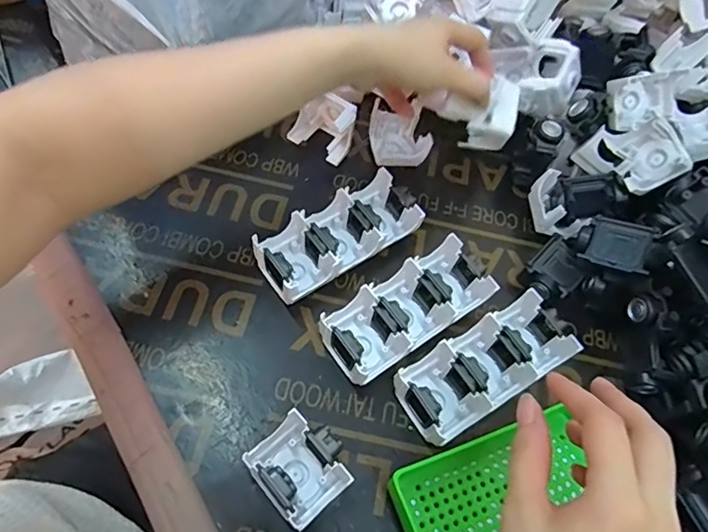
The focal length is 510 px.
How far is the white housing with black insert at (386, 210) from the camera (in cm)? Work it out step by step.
Edge pixels: (356, 240), (410, 195)
Physical size ≈ 6.0 cm
Apparent size = sqrt((410 - 356)^2 + (240 - 195)^2) = 70 px
Depth = focal length * physical size / apparent size = 510 * 6.0 / 70 = 43.7 cm
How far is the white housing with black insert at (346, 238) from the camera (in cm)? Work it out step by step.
Edge pixels: (317, 212), (358, 264)
Physical size ≈ 5.4 cm
Apparent size = sqrt((358 - 317)^2 + (264 - 212)^2) = 66 px
Depth = focal length * physical size / apparent size = 510 * 5.4 / 66 = 41.7 cm
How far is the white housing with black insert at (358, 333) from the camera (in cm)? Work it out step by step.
Edge pixels: (322, 313), (371, 380)
Physical size ≈ 6.2 cm
Apparent size = sqrt((371 - 322)^2 + (380 - 313)^2) = 83 px
Depth = focal length * physical size / apparent size = 510 * 6.2 / 83 = 38.1 cm
